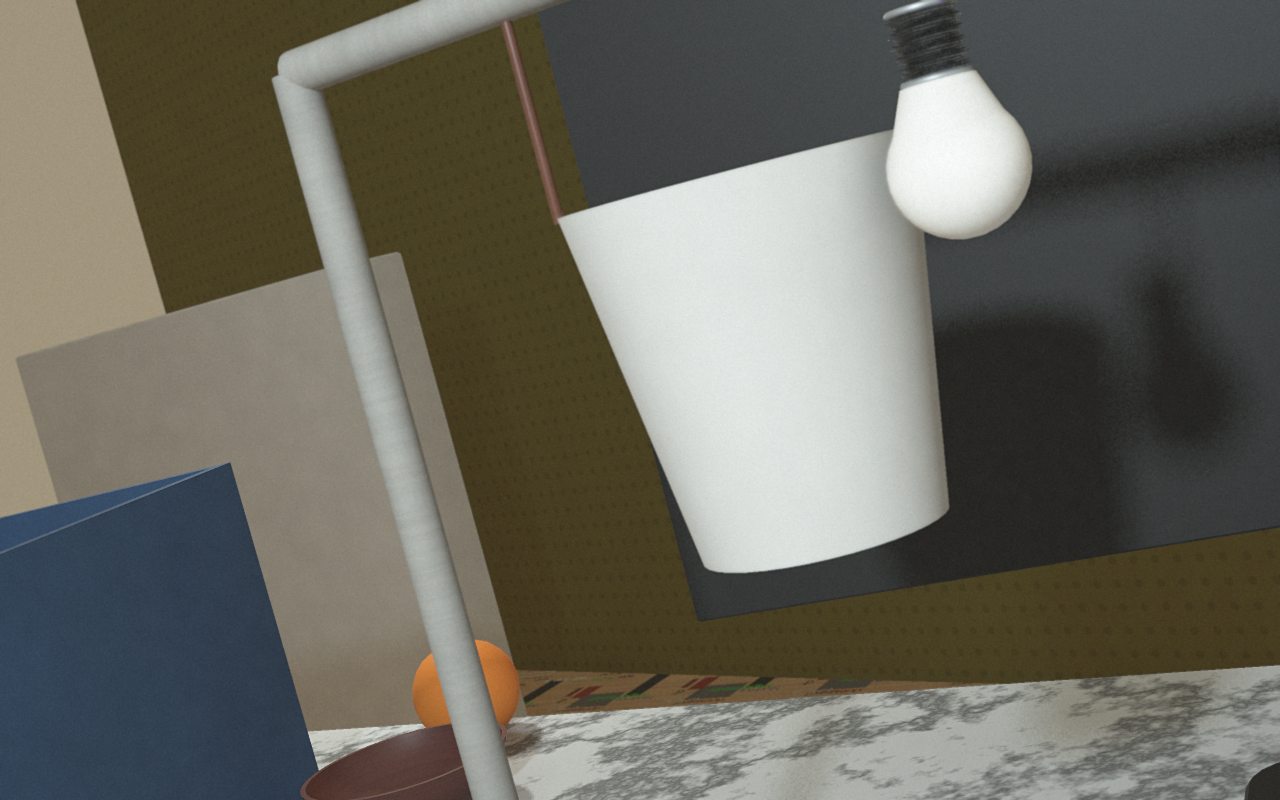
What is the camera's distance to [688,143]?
692mm

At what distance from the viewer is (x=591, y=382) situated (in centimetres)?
426.9

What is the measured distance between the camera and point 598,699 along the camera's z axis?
4.277m

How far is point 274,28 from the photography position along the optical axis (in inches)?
192.00

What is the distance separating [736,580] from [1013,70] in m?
0.231

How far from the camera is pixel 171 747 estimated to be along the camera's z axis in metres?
0.955

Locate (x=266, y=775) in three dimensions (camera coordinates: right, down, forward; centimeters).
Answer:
(-22.2, 22.3, 103.9)

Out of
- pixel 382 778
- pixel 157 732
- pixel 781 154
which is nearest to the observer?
pixel 781 154

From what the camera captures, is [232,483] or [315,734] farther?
[315,734]

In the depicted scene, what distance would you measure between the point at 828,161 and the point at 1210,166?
11.08 inches

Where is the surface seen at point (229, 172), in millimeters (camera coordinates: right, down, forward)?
(-1230, -682, 5247)

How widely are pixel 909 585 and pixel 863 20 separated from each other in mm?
220

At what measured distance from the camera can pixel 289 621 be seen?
302.1 cm

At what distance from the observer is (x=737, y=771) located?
3.085ft

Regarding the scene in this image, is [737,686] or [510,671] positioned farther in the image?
[737,686]

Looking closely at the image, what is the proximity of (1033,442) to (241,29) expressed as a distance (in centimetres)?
465.0

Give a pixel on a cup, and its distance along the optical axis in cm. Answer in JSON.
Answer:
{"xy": [777, 352], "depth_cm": 39.8}

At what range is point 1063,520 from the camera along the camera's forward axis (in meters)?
0.664
